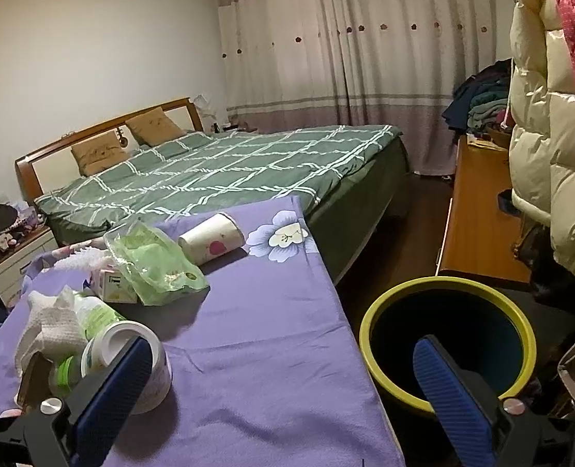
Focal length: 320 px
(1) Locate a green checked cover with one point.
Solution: (223, 171)
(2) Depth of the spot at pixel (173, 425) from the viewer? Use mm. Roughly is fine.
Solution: 231
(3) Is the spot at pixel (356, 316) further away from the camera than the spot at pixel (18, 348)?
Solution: Yes.
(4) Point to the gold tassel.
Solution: Not in frame.
